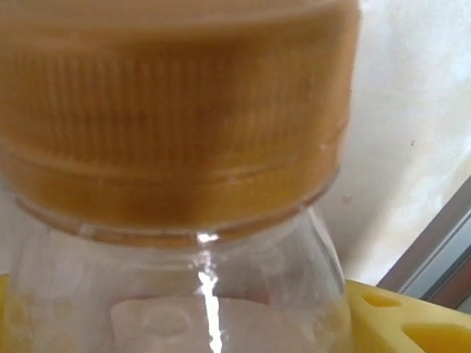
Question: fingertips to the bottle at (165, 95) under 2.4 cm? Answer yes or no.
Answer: No.

